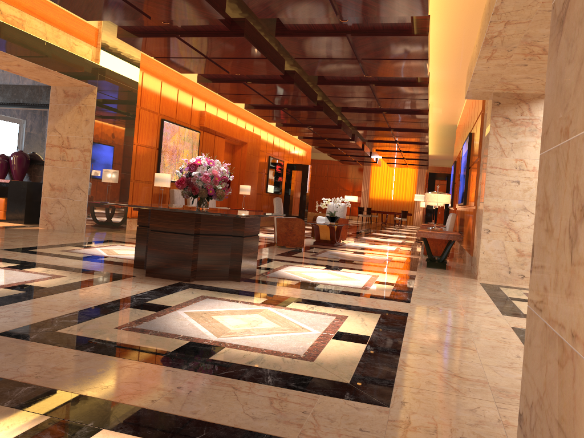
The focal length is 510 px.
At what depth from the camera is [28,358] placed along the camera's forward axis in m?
2.62

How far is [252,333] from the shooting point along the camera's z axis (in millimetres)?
3467

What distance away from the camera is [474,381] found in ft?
9.32

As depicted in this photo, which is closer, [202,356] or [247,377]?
[247,377]

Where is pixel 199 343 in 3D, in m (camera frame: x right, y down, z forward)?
(-0.58, 0.90, 3.14)

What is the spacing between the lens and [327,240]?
36.5 ft

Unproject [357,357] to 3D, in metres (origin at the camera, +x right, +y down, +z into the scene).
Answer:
(0.41, 0.98, 3.12)

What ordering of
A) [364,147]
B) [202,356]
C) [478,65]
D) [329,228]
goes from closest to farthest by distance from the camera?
[202,356], [478,65], [329,228], [364,147]

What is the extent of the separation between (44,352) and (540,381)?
2.42 metres

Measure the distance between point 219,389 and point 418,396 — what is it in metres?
1.00

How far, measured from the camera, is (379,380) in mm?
2729

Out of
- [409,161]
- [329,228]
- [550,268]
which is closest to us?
[550,268]

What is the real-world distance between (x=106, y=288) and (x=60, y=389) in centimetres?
236

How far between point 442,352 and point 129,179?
866 centimetres

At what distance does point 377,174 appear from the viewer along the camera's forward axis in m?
32.1

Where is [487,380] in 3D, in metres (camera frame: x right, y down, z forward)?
(1.12, 1.04, 2.89)

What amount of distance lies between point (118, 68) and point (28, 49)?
231cm

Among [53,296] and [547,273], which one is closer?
[547,273]

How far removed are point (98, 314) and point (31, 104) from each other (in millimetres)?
9050

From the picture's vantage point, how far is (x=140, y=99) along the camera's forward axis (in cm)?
1092

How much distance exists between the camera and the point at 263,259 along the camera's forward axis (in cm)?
764

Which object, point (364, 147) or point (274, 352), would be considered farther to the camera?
point (364, 147)

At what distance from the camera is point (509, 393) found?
2.69 metres
